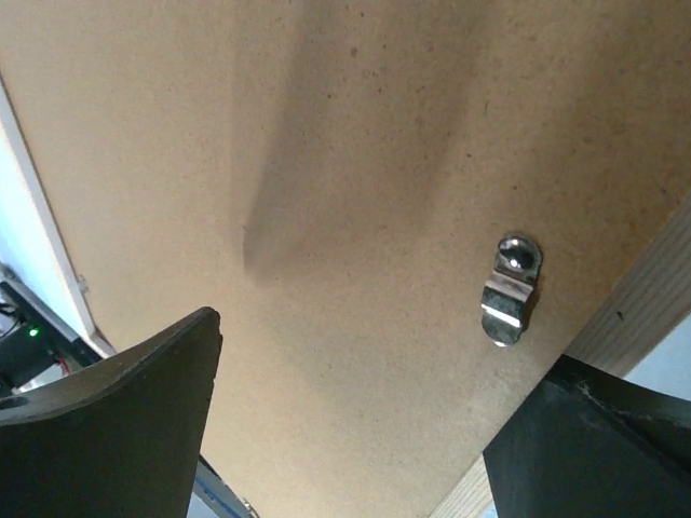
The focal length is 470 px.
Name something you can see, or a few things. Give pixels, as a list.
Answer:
- metal turn clip (507, 289)

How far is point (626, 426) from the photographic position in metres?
0.066

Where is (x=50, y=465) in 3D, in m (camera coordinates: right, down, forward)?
(-0.040, 0.028, 0.062)

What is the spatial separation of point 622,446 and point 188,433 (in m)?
0.096

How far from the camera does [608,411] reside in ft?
0.235

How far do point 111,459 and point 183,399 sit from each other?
35 mm

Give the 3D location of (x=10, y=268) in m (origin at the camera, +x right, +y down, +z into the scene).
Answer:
(-0.416, 0.011, 0.564)

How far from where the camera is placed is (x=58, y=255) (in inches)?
14.12

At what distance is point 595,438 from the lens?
7.1cm

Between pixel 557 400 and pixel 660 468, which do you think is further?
pixel 557 400

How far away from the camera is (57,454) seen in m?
0.063

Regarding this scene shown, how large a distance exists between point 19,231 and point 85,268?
151mm

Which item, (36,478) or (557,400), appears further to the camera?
(557,400)

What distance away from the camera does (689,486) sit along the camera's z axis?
56mm

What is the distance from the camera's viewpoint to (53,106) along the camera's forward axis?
0.793 feet

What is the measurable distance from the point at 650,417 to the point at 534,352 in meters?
0.038

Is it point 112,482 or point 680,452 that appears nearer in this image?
point 680,452

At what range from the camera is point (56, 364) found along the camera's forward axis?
1.922ft
